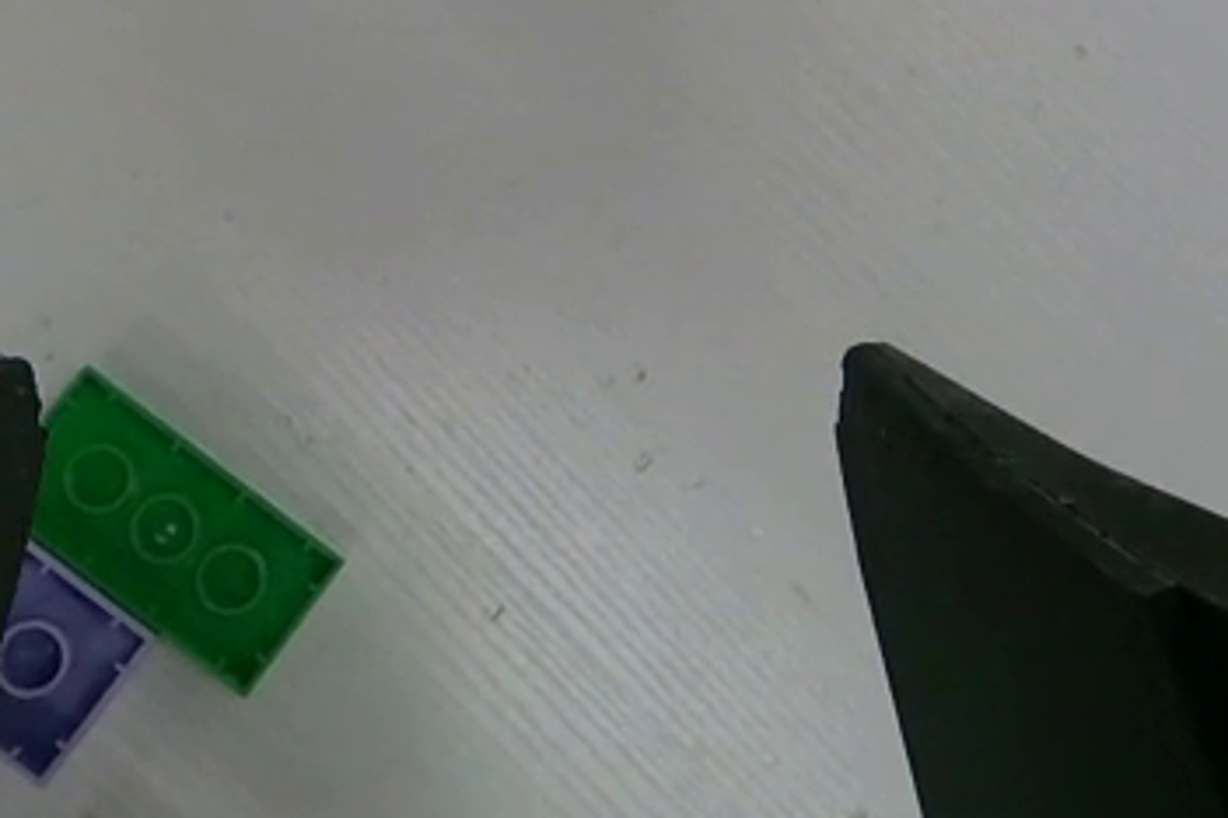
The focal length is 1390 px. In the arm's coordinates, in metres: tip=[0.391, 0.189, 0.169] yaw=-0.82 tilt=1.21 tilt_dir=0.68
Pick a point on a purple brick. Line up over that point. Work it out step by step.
Purple brick: at (71, 648)
Where the gripper would land: (324, 520)
Gap right in the image ≈ -0.047 m
Gap up in the image ≈ -0.025 m
Image right, in the arm's axes = (cos(yaw), sin(yaw)) = (cos(-0.82), sin(-0.82)) = (0.682, -0.731)
Image up, in the arm's axes = (-sin(yaw), cos(yaw)) = (0.731, 0.682)
Move = gap right * image right + gap up * image up = -0.047 * (0.682, -0.731) + (-0.025) * (0.731, 0.682) = (-0.050, 0.017) m
New position = tip + move = (0.391, 0.189) + (-0.050, 0.017) = (0.341, 0.206) m
Distance to move = sqrt((-0.050)^2 + 0.017^2) = 0.053 m
Lined up before the move (within 0.02 m)? 0.053 >= 0.02, so no
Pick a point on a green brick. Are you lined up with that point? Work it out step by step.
Green brick: at (141, 512)
Where the gripper would land: (324, 520)
Gap right in the image ≈ -0.036 m
Gap up in the image ≈ -0.001 m
Image right, in the arm's axes = (cos(yaw), sin(yaw)) = (cos(-0.82), sin(-0.82)) = (0.682, -0.731)
Image up, in the arm's axes = (-sin(yaw), cos(yaw)) = (0.731, 0.682)
Move = gap right * image right + gap up * image up = -0.036 * (0.682, -0.731) + (-0.001) * (0.731, 0.682) = (-0.025, 0.026) m
New position = tip + move = (0.391, 0.189) + (-0.025, 0.026) = (0.366, 0.215) m
Distance to move = sqrt((-0.025)^2 + 0.026^2) = 0.036 m
Lined up (within 0.02 m)? 0.036 >= 0.02, so no
